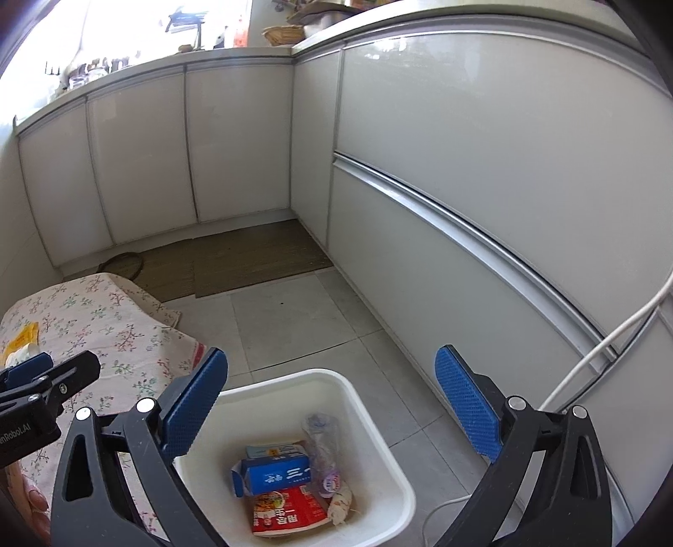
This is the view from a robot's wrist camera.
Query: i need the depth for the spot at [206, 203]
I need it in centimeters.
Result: 91
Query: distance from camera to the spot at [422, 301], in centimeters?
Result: 46
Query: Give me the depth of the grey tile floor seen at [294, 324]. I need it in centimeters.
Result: 70
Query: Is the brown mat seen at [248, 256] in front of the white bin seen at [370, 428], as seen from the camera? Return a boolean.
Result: False
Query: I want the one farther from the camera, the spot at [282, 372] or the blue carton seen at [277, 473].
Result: spot at [282, 372]
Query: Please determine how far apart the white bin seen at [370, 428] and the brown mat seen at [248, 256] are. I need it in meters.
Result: 0.80
